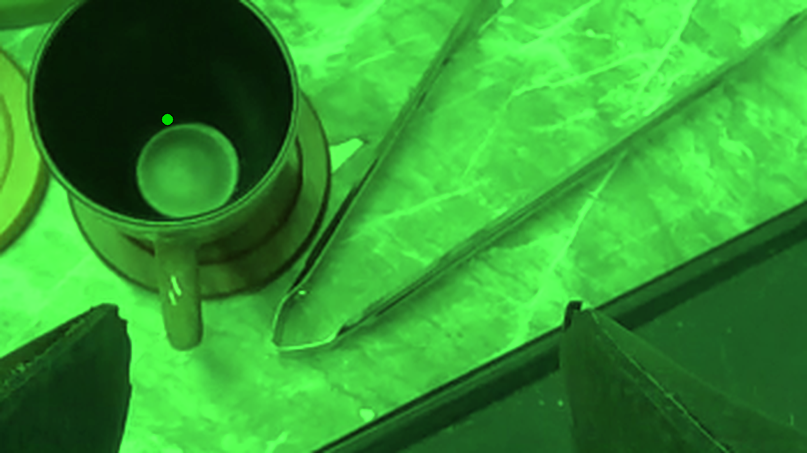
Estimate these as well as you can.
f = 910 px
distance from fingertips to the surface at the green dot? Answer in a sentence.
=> I estimate 17.2cm.
